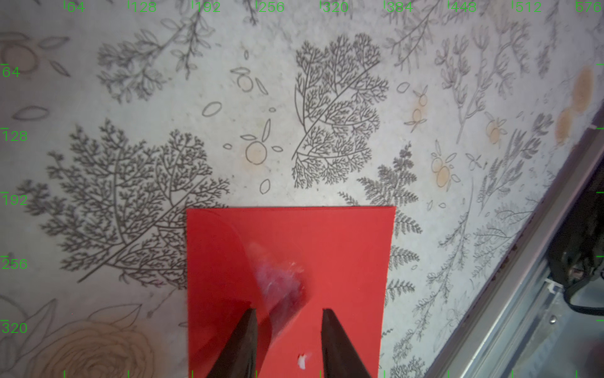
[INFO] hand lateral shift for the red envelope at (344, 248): right 26 millimeters
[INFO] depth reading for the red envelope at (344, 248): 110 millimeters
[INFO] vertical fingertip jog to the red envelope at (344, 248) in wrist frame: up 16 millimeters
